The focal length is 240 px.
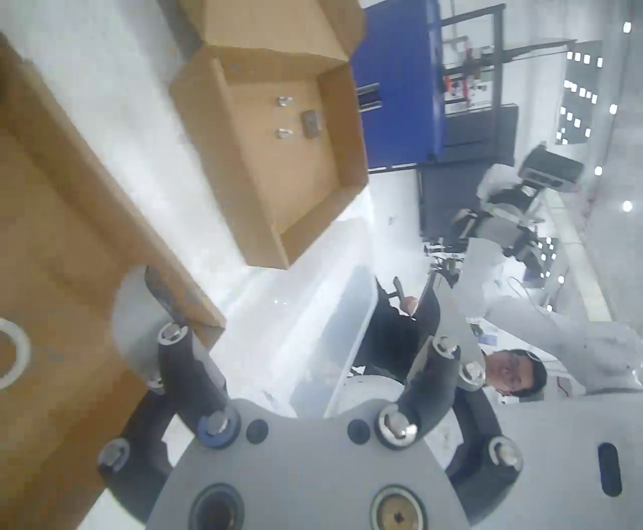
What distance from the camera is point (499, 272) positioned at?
58.0 cm

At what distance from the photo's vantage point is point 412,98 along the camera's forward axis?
97.0cm

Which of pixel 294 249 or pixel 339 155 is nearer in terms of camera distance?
pixel 294 249

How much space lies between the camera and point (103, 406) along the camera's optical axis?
18.1cm

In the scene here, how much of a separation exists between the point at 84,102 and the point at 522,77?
697.3 cm

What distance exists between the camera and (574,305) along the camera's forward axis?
4.46 meters

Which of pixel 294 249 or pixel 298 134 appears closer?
pixel 294 249

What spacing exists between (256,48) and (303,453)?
312mm

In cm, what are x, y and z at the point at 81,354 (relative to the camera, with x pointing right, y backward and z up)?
(-18.0, -17.6, -7.0)

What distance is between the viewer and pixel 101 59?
0.17m

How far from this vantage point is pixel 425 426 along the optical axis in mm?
63

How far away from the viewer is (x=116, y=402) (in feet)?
0.60

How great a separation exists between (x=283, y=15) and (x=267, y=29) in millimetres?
57

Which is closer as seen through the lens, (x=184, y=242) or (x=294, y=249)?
(x=184, y=242)

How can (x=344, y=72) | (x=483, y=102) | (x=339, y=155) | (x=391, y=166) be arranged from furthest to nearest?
(x=483, y=102) > (x=391, y=166) > (x=339, y=155) > (x=344, y=72)

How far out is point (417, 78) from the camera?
3.024ft

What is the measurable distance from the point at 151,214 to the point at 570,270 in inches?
292.28

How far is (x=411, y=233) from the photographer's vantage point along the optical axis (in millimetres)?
4485

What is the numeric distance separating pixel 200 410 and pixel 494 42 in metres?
1.94

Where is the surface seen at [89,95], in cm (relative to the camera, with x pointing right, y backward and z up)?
(-17.4, -17.1, 13.3)

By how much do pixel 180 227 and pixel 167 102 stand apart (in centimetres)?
12.1

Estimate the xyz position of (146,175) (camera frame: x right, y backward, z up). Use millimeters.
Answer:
(-151, -213, 81)

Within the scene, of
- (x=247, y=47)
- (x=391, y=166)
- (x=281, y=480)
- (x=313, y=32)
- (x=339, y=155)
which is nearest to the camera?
(x=281, y=480)
